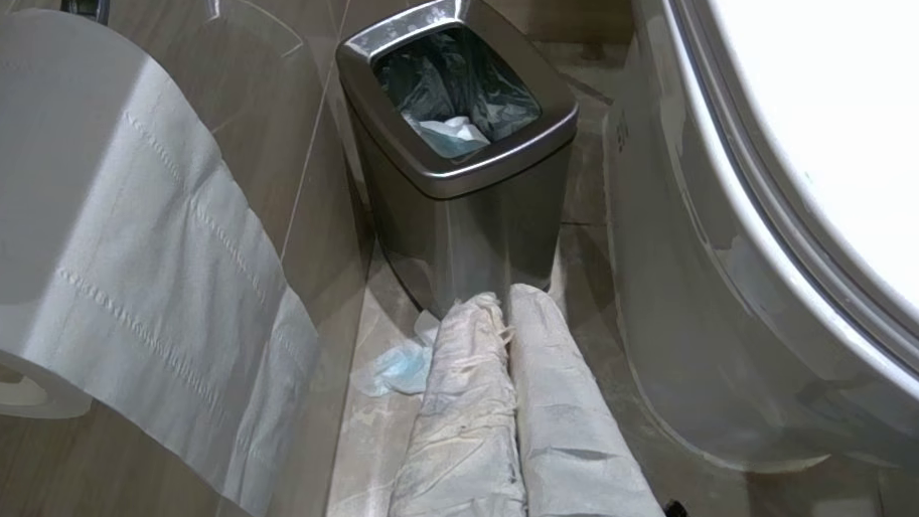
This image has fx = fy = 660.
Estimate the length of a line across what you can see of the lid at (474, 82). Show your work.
True span ≈ 18.4 cm
Edges: (374, 138), (535, 49)
Span in pixels = sqrt((535 - 374)^2 + (138 - 49)^2) = 184 px
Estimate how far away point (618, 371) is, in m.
0.773
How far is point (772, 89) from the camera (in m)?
0.366
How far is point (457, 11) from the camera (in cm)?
68.1
